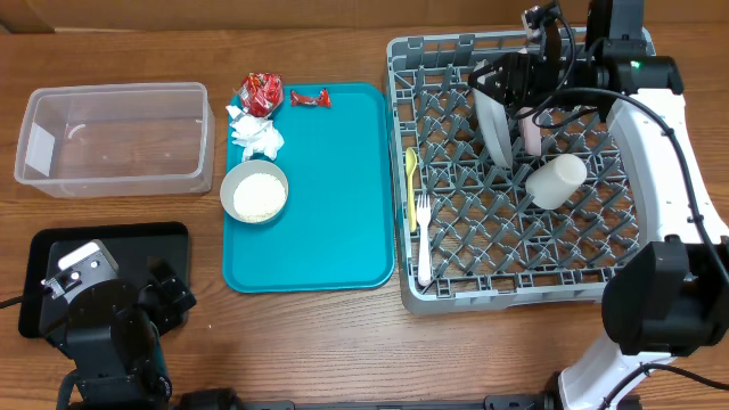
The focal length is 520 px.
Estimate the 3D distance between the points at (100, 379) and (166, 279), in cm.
16.3
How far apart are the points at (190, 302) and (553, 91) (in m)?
0.517
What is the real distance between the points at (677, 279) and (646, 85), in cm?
21.0
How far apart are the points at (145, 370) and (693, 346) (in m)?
0.506
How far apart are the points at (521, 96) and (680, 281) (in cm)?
31.5
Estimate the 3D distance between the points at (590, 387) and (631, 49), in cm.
39.6
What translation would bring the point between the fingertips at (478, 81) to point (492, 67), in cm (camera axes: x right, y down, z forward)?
0.6, -0.5, -5.6
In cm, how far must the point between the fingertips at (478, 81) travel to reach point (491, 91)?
5.8
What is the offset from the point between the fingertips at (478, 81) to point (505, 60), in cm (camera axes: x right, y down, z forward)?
1.7, -0.8, -7.9
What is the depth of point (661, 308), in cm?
46.1
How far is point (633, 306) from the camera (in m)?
0.471
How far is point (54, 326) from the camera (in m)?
0.546
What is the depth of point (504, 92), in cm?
69.3
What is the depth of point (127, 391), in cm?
43.8
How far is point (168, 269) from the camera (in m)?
0.578
